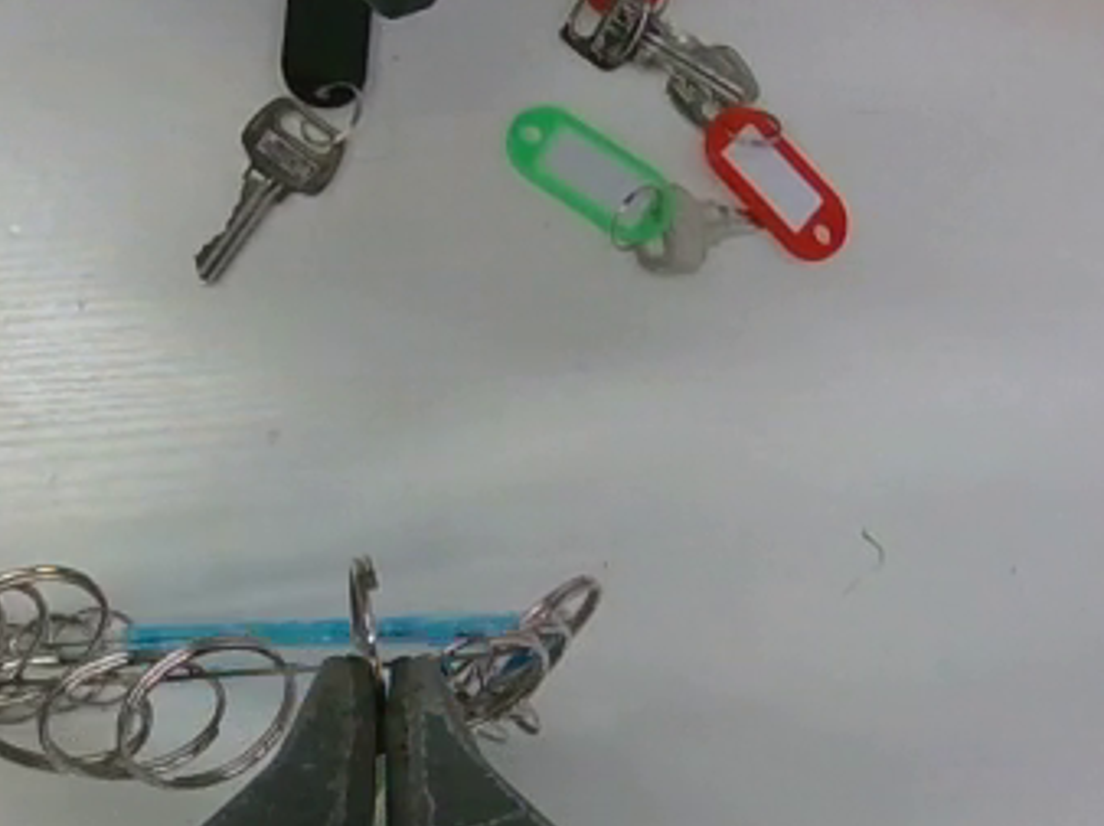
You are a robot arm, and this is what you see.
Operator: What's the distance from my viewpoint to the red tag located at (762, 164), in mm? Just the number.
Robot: 340
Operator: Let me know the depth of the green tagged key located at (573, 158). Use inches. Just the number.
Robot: 13.1
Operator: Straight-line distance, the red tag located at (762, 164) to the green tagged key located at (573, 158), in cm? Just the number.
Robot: 5.2
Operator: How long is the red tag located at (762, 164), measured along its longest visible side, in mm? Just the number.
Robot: 48
